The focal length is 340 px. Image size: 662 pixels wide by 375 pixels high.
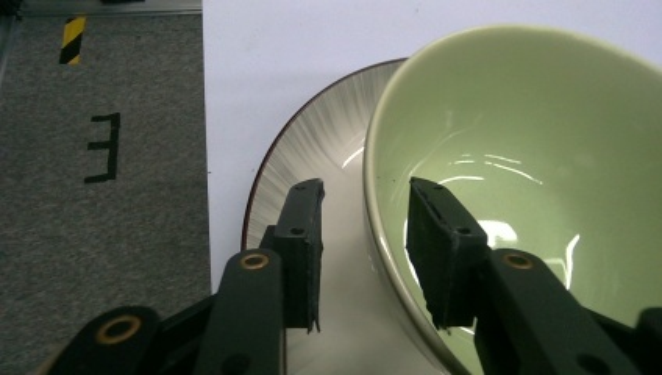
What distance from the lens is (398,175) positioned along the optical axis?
0.136 metres

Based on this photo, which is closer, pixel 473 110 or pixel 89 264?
pixel 473 110

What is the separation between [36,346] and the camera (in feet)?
2.137

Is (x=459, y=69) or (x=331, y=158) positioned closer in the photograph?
(x=459, y=69)

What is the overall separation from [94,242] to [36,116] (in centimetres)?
40.0

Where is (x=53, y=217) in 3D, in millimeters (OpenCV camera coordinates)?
(-624, 68, 756)

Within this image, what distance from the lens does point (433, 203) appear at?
8.2cm

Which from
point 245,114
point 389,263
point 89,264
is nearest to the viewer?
point 389,263

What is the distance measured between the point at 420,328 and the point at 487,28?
94 millimetres

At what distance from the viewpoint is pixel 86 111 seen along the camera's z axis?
0.881 meters

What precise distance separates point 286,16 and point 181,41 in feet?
3.210

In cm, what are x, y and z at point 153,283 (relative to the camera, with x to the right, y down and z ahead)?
(-37.9, 20.4, 71.9)

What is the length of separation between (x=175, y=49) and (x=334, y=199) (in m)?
1.059

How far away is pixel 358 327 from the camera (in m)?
0.130

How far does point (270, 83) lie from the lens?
0.182 metres

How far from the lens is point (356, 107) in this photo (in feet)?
0.511

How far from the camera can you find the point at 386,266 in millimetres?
73

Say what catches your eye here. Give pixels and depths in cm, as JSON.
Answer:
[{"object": "bowl", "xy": [516, 180], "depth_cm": 14.8}]
